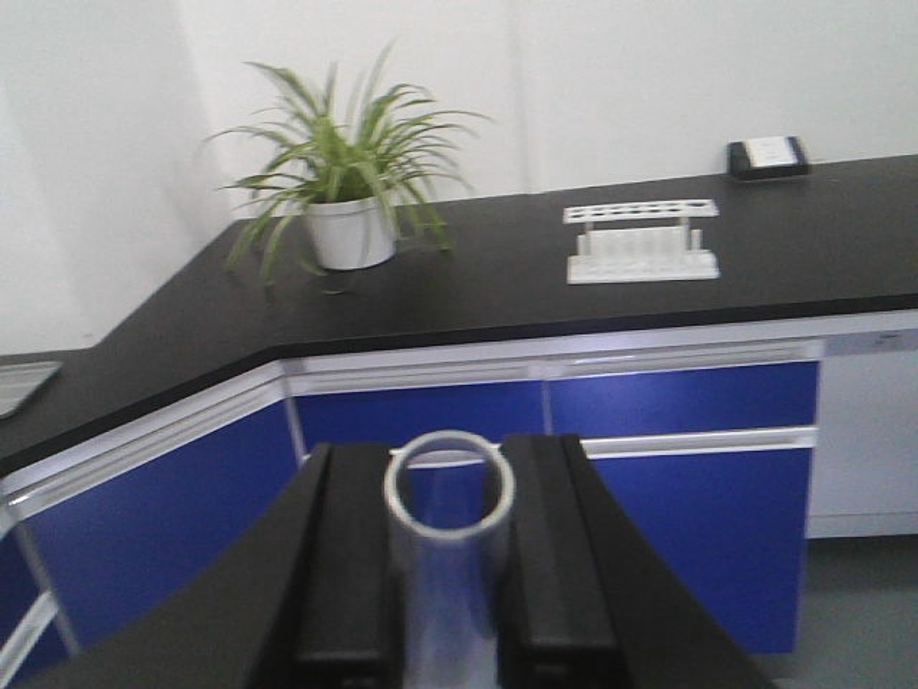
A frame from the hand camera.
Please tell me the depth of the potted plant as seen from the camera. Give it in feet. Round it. Roughly 4 feet.
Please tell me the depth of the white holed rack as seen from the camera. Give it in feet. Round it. Roughly 4 feet.
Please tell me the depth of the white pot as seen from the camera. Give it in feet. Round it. Roughly 4 feet.
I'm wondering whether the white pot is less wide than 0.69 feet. yes
